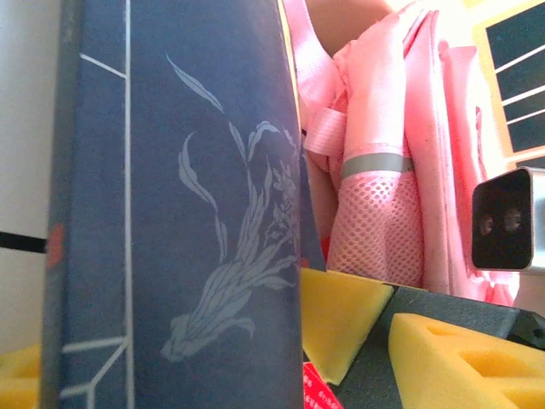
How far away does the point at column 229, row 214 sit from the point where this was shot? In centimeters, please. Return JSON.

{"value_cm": 7.9}

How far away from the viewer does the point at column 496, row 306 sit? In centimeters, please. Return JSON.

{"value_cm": 9.5}

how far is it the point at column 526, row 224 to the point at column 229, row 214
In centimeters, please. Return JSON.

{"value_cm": 12.6}

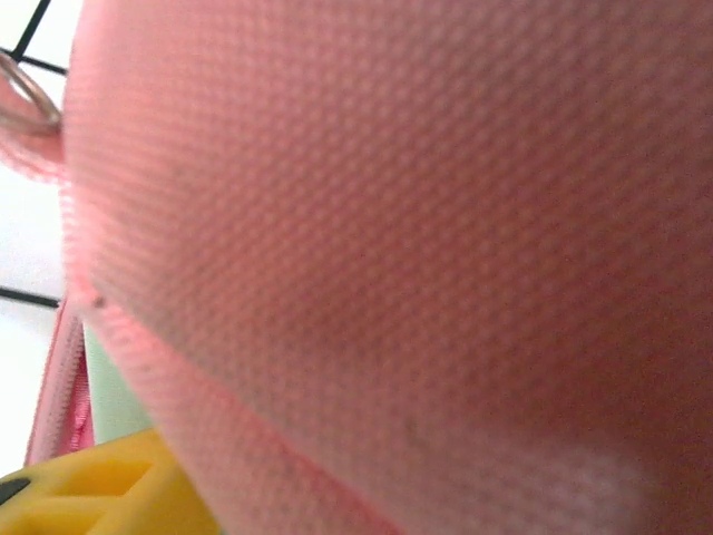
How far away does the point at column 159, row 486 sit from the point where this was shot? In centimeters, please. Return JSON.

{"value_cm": 6.3}

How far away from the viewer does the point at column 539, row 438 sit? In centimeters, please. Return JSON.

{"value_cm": 6.3}

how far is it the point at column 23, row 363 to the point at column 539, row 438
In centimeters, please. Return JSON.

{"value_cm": 18.0}

